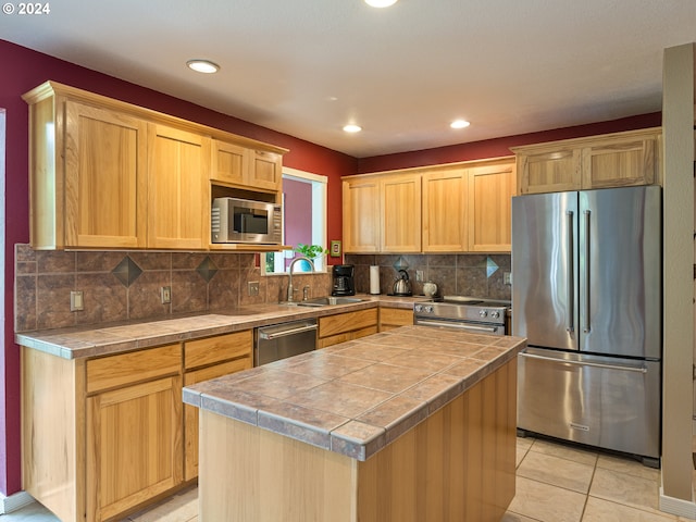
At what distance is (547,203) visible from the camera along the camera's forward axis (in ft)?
10.7

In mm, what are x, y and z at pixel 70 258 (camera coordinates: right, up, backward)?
(-1629, 16, -2604)

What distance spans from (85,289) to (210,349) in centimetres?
84

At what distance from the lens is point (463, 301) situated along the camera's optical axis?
4.35m

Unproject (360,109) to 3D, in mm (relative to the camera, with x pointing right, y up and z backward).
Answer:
(98, 1194, -3496)

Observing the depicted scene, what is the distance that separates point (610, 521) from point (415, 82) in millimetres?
2786

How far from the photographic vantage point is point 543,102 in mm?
3326

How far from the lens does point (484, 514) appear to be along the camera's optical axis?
1.87 metres

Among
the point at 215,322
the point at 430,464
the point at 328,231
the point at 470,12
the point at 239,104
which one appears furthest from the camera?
the point at 328,231

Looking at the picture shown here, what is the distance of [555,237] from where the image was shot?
322 centimetres

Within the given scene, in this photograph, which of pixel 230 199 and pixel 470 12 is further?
pixel 230 199

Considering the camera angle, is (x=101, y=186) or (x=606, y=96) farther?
(x=606, y=96)

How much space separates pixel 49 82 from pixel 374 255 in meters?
3.49

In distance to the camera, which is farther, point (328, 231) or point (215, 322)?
point (328, 231)

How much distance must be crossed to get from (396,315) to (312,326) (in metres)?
1.06

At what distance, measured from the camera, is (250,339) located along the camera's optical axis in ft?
9.61

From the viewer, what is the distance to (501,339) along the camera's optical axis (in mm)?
2225

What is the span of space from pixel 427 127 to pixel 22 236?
3.12m

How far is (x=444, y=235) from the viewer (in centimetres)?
430

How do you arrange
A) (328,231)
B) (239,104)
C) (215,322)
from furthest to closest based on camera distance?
(328,231)
(239,104)
(215,322)

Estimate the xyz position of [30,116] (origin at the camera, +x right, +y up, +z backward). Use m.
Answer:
(-1.76, 0.80, -2.46)

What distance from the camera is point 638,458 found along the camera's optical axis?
9.89 feet

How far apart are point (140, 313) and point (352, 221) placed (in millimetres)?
2549
